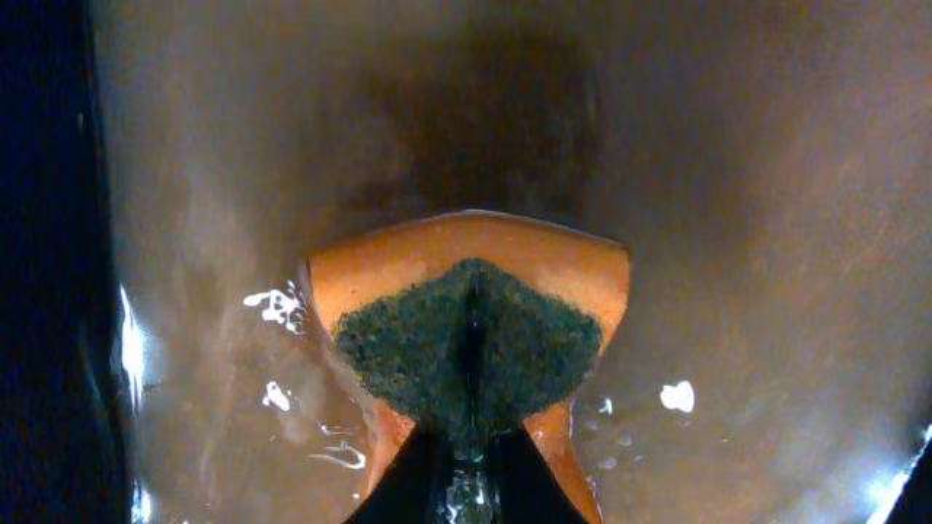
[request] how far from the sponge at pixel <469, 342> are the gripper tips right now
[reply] About 2.9 cm
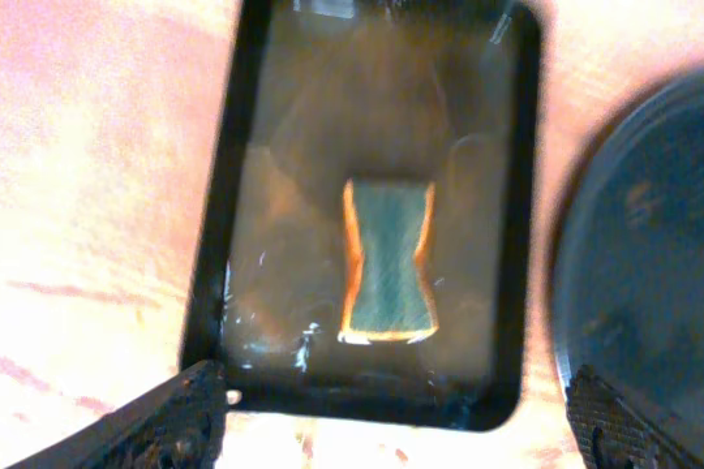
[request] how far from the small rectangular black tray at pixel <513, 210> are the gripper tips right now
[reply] About 20.5 cm
